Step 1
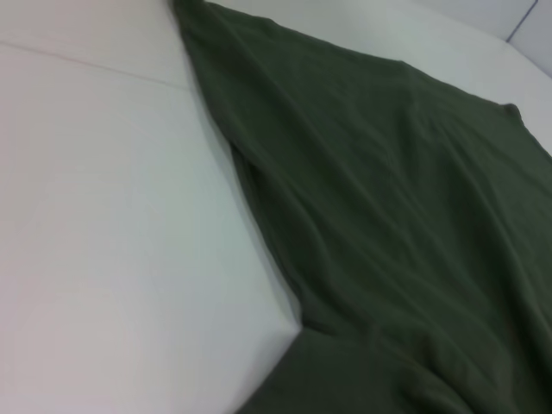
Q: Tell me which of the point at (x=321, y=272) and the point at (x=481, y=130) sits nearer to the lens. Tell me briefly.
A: The nearer one is the point at (x=321, y=272).
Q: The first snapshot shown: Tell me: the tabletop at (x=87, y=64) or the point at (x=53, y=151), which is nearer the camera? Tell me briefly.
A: The point at (x=53, y=151) is in front.
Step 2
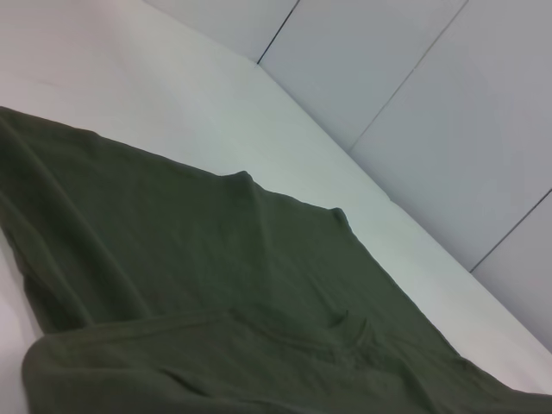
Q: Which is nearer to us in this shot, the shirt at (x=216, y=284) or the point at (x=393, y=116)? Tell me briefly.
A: The closer one is the shirt at (x=216, y=284).
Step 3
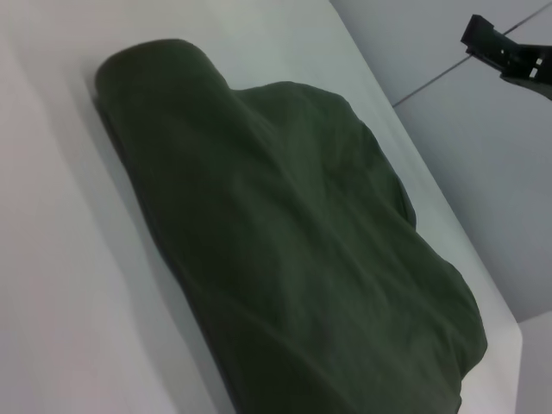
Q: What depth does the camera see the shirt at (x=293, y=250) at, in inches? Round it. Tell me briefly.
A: I'd estimate 10 inches.
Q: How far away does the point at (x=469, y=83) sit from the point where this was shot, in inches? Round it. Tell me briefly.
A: 32 inches.
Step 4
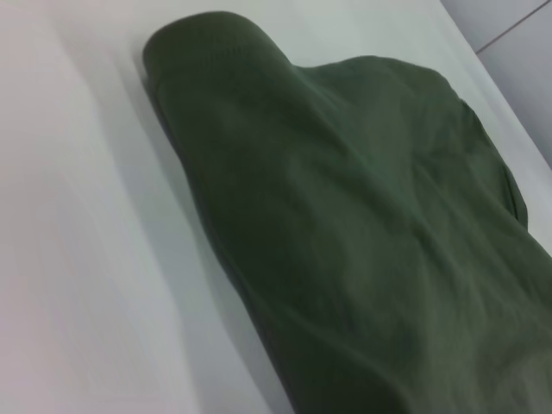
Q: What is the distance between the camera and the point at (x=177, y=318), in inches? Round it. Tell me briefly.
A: I'd estimate 7 inches.
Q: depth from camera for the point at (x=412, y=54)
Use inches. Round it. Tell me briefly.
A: Somewhere near 21 inches.
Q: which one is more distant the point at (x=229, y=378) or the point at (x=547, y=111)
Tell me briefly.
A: The point at (x=547, y=111) is the more distant one.
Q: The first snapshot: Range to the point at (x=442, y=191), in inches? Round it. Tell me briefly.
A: Estimated at 18 inches.
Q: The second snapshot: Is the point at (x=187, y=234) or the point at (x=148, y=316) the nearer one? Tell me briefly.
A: Going with the point at (x=148, y=316).
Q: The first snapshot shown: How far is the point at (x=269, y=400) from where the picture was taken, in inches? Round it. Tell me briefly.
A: 9 inches or so.
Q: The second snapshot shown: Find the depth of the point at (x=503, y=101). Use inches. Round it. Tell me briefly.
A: 41 inches or so.
